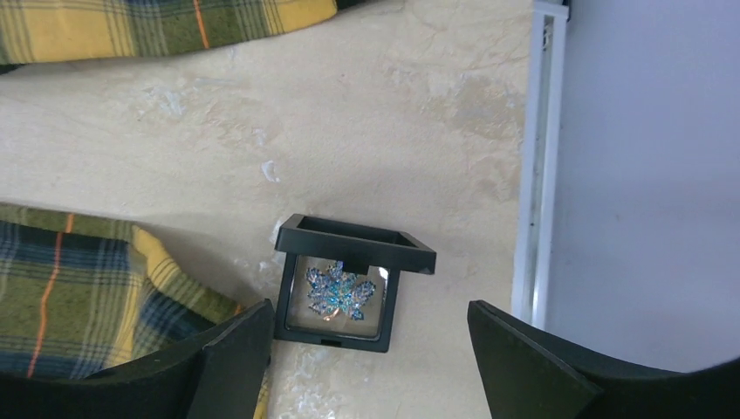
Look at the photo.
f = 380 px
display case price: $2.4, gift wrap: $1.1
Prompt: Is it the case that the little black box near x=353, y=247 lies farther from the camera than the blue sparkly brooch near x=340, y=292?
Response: no

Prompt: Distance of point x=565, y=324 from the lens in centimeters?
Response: approximately 27.6 centimetres

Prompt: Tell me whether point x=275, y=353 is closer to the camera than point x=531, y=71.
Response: yes

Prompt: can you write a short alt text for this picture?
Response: a gripper reaches toward a small open black case with a sparkly blue piece inside, near some plaid fabric.

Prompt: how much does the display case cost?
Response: the display case costs $2.4.

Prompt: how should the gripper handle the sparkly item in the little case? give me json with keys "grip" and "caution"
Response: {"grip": "pinch it lightly by its edges", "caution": "don't squeeze or scrape the stones"}

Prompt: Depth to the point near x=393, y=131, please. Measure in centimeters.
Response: approximately 24.9 centimetres

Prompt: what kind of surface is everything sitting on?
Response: it's a pale beige surface with some whitish, worn-looking patches.

